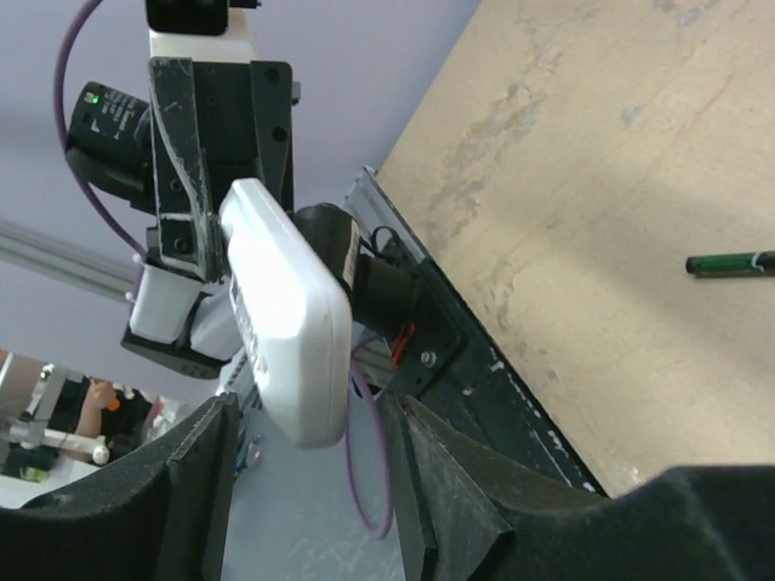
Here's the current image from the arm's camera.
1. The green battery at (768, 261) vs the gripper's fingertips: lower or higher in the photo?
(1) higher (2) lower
(1)
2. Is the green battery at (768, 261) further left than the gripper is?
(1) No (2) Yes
(1)
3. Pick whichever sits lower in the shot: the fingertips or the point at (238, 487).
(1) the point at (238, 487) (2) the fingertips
(1)
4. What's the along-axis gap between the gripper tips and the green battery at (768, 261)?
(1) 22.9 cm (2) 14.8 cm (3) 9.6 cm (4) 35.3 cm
(3)
